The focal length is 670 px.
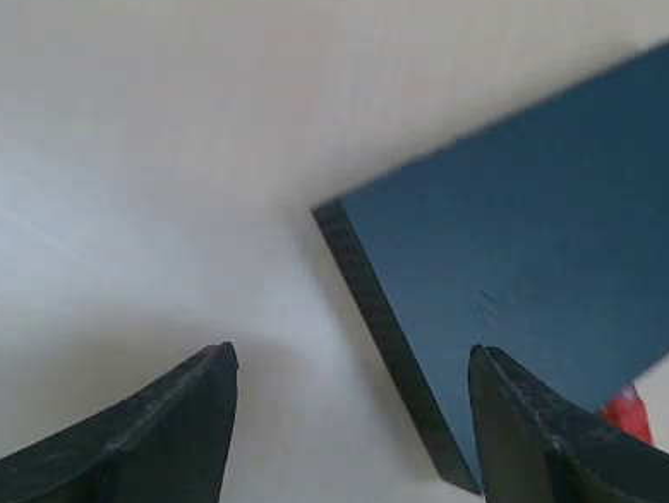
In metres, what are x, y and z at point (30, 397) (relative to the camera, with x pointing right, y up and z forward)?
(-0.081, -0.039, 0.182)

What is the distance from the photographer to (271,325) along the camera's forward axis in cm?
20.5

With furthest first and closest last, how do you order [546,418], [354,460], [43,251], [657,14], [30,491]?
[657,14] → [354,460] → [43,251] → [546,418] → [30,491]

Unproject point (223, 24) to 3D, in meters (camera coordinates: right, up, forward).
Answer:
(-0.033, 0.068, 0.209)

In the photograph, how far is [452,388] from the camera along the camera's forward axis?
0.638 ft

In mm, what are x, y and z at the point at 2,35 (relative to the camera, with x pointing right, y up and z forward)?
(-89, 58, 189)

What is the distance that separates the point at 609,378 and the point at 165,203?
15.2 centimetres

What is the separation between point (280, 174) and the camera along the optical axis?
211 millimetres

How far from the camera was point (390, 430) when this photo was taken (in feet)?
0.704

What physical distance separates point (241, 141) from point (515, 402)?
0.432 ft

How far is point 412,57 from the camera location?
23.0 cm

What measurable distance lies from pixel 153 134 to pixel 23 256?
49 mm

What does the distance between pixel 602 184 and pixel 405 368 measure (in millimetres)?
91

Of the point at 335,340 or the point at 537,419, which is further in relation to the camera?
the point at 335,340

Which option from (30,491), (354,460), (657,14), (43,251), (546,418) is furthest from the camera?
(657,14)

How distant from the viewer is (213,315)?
200mm

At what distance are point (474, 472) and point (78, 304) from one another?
0.405 feet

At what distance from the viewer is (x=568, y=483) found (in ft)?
0.244

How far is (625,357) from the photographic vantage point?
0.218 m

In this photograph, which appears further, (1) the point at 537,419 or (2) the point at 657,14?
(2) the point at 657,14

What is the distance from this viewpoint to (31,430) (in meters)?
0.181

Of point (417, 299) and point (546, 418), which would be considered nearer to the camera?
point (546, 418)
